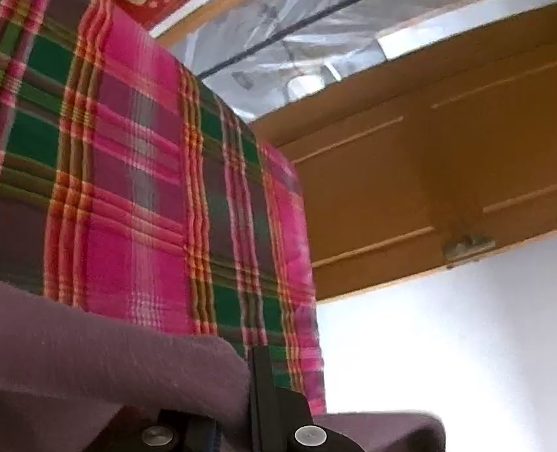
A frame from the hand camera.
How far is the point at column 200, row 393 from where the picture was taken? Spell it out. Nine centimetres.
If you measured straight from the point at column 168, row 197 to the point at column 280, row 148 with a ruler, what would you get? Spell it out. One hundred sixty centimetres.
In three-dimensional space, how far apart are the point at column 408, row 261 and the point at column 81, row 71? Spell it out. One hundred twenty-three centimetres.
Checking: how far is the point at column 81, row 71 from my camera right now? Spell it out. Twenty-seven centimetres.
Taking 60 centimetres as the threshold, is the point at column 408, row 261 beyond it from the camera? Yes.
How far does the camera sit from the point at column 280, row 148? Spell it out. One hundred eighty-eight centimetres.
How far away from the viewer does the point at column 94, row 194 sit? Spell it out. Twenty-five centimetres.
